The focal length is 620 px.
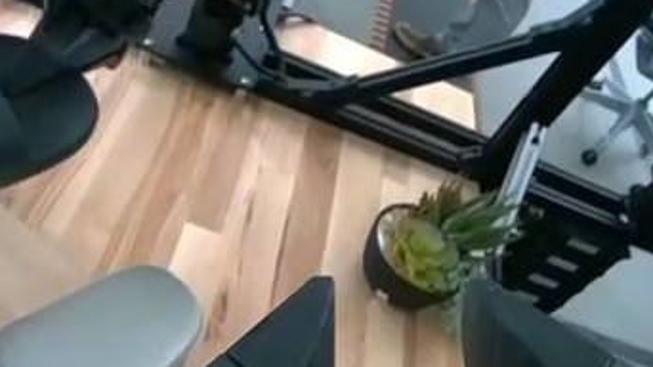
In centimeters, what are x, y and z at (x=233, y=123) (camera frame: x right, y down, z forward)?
(-9.8, -6.3, 66.5)

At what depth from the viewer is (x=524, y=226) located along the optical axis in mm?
799

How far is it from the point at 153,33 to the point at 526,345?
2.143ft

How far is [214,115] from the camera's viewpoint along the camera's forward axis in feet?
2.163

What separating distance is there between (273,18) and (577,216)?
1.482 feet

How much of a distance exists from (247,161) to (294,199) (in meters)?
0.063

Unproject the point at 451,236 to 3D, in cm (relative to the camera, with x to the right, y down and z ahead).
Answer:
(11.3, 4.8, 55.6)

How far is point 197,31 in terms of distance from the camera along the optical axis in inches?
26.31

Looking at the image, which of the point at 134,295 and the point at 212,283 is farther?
the point at 212,283

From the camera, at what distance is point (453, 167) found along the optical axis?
0.749m

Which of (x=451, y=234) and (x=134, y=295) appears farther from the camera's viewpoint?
(x=451, y=234)

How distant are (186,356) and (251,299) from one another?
130 mm

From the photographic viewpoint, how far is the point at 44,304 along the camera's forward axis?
0.413 meters

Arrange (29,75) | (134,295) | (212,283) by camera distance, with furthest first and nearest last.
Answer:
(212,283), (134,295), (29,75)

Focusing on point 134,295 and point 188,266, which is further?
point 188,266

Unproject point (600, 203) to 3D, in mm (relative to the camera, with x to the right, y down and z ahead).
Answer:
(366, 27, 810)

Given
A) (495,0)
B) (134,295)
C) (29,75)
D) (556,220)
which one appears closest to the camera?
(29,75)

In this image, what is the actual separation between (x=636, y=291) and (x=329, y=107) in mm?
1910

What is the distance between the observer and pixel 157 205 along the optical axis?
21.99 inches

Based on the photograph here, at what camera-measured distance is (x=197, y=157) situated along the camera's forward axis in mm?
613

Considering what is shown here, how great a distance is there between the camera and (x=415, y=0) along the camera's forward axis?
266.7 centimetres

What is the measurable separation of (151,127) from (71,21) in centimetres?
25.3

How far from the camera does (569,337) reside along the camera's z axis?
0.258 feet
